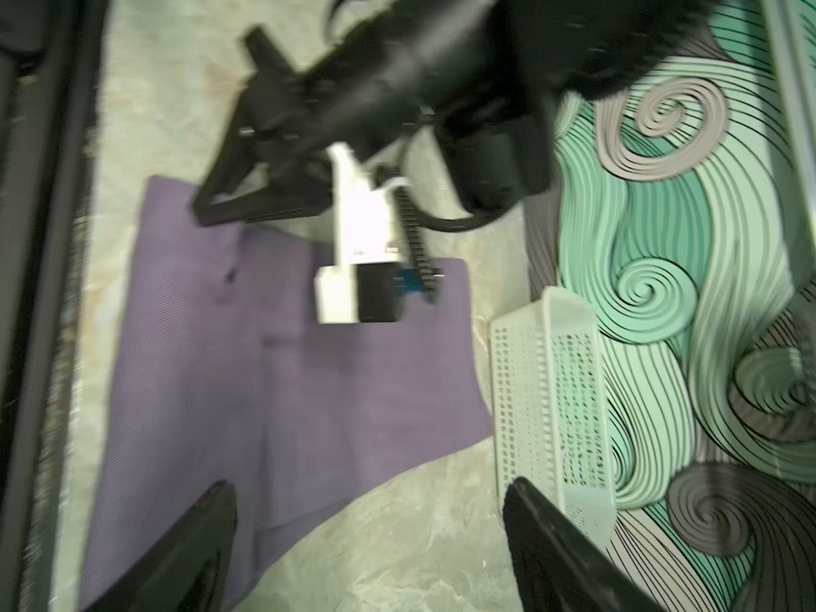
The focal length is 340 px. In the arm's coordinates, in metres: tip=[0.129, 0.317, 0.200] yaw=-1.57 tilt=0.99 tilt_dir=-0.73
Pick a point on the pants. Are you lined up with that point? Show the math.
Pants: at (288, 395)
Where the gripper would land, going straight down: (157, 428)
Error right in the image: about 0.100 m
Error up in the image: about 0.017 m
Image right, in the arm's axes = (cos(yaw), sin(yaw)) = (cos(-1.57), sin(-1.57)) = (0.001, -1.000)
Image up, in the arm's axes = (-sin(yaw), cos(yaw)) = (1.000, 0.001)
Move = error right * image right + error up * image up = 0.100 * (0.001, -1.000) + 0.017 * (1.000, 0.001) = (0.017, -0.100) m
Goal = tip + move = (0.129, 0.317) + (0.017, -0.100) = (0.146, 0.217) m
Length of the move = sqrt(0.017^2 + (-0.100)^2) = 0.101 m
Lined up (within 0.02 m)? 0.101 >= 0.02, so no
